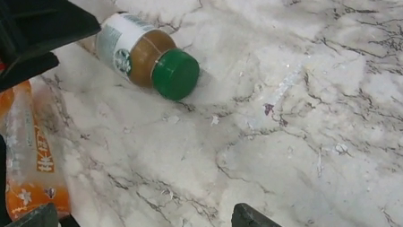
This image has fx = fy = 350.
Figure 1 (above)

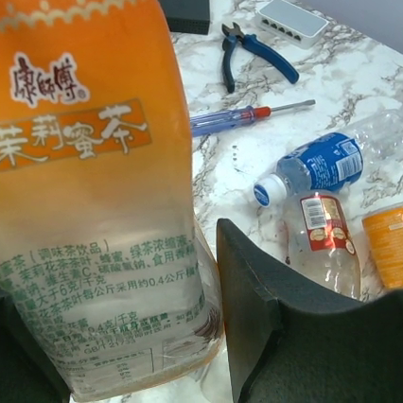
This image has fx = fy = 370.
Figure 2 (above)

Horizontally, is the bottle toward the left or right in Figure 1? Left.
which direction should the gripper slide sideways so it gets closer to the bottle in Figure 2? Right.
